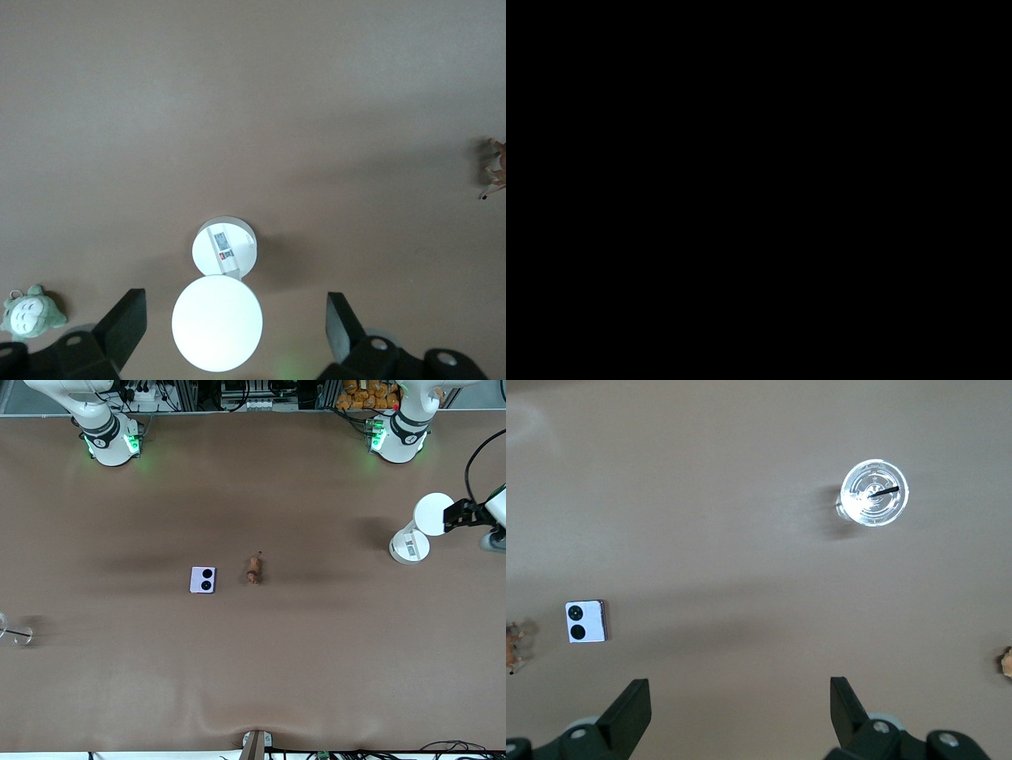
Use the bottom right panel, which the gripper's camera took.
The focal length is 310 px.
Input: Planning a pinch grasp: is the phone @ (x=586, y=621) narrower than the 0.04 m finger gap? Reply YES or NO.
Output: NO
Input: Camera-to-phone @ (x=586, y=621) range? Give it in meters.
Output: 0.616 m
